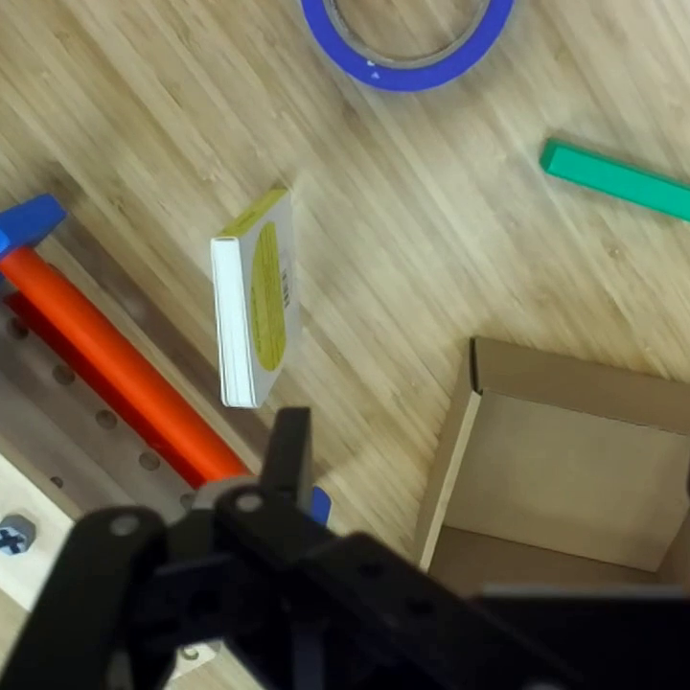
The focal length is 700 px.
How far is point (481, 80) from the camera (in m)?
0.365
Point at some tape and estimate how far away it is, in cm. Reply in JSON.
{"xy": [386, 73], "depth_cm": 34.2}
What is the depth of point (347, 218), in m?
0.402
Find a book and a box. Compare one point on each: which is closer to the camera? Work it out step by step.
Book: pixel (254, 245), depth ~ 33.4 cm
Box: pixel (556, 504), depth ~ 47.0 cm
Depths: 33.4 < 47.0
Answer: book
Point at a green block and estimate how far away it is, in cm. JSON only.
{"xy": [573, 164], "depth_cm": 34.9}
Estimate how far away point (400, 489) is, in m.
0.480
